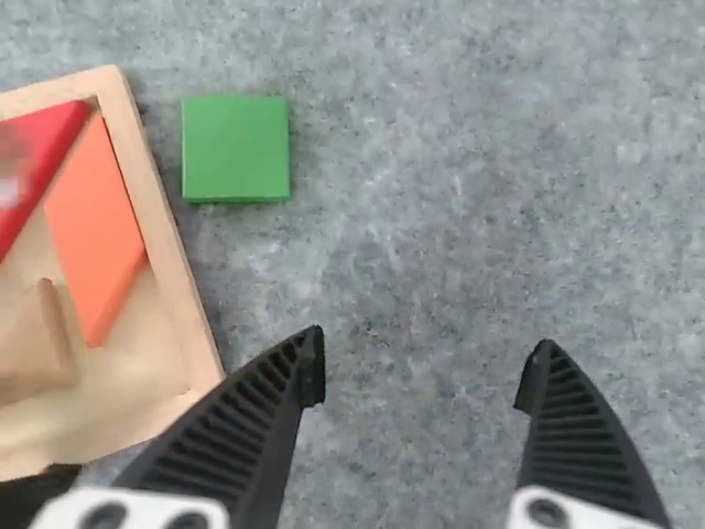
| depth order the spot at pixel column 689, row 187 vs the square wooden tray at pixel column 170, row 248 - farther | spot at pixel column 689, row 187 |
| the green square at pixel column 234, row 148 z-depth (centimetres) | 17 |
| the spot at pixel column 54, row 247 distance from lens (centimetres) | 16 |
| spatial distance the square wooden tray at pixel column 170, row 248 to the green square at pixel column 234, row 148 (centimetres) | 4 |
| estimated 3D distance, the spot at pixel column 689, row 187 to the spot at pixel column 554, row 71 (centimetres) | 7 |
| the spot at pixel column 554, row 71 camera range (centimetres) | 20 |
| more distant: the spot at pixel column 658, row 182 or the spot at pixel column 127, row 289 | spot at pixel column 658, row 182 |
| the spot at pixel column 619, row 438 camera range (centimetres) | 9 |
